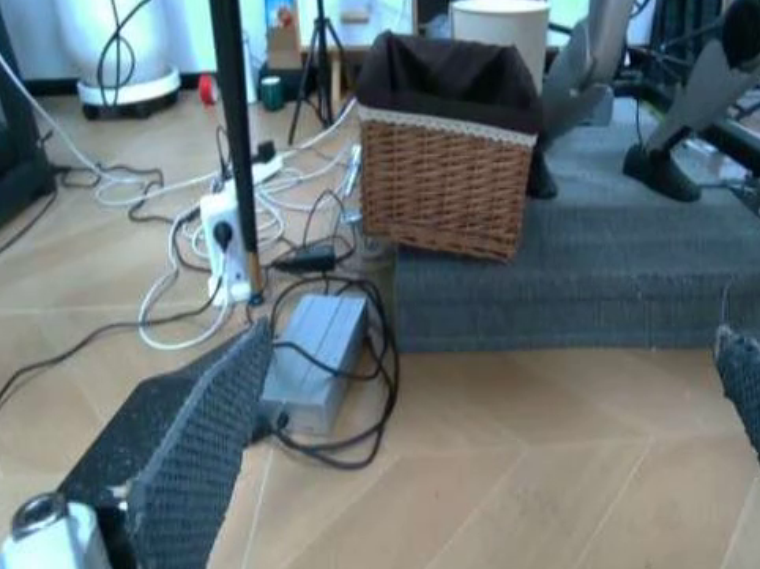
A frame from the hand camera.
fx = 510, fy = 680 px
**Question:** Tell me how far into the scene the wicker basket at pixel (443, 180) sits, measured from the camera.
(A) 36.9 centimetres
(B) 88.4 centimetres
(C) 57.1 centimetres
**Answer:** B

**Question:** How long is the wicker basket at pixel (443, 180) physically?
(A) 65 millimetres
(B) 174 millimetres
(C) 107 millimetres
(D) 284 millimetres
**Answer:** D

